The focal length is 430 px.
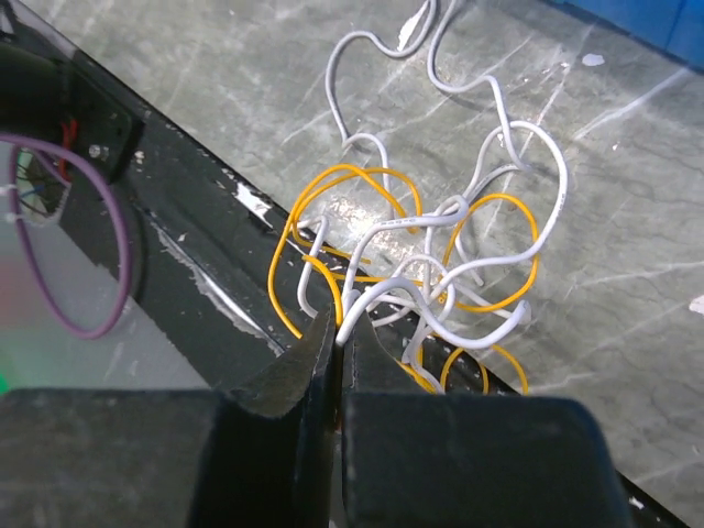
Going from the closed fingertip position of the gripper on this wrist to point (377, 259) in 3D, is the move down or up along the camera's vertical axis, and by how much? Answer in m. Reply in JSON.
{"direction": "up", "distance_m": 0.020}

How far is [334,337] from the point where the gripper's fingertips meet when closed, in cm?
3.8

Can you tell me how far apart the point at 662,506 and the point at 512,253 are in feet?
0.369

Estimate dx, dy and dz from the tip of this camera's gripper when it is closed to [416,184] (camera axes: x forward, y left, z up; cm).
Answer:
(6.3, -3.3, 5.7)

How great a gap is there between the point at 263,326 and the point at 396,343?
84mm

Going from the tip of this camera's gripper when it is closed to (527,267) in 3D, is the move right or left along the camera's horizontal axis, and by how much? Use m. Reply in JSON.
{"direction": "right", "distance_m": 0.078}

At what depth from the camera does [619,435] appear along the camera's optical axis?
171 millimetres

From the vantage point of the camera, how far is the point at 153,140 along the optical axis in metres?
0.303

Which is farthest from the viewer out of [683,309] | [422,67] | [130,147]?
[130,147]

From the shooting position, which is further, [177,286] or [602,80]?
[177,286]

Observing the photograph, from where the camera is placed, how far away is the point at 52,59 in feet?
1.098

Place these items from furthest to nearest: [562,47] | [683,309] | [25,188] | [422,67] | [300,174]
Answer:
[25,188], [300,174], [422,67], [562,47], [683,309]

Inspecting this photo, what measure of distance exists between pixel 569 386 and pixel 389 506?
17.7 cm

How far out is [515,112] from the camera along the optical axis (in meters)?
0.191

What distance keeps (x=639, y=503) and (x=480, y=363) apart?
0.258 feet

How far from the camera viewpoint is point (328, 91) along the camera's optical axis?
236mm

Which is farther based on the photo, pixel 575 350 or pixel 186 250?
pixel 186 250

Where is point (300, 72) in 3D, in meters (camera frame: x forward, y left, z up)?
(0.246, 0.034, 0.109)

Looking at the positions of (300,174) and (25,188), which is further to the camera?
(25,188)

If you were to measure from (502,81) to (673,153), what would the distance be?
0.246ft

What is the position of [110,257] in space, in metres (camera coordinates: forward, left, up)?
(0.318, 0.186, 0.003)

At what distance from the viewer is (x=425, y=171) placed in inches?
8.29

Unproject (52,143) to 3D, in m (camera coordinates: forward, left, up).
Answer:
(0.334, 0.241, 0.092)

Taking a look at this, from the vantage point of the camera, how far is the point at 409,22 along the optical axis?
21.5 cm

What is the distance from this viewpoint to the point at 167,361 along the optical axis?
11.37 inches

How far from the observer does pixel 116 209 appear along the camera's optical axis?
0.304 m

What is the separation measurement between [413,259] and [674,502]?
13.7cm
